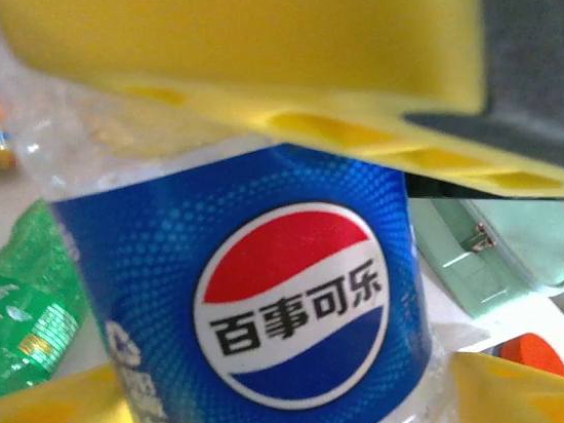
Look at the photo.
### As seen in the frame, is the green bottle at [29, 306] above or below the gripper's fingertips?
above

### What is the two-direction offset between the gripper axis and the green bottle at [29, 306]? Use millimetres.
133 mm left, then 48 mm down

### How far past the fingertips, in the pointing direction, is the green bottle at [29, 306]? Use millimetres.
about 88 mm

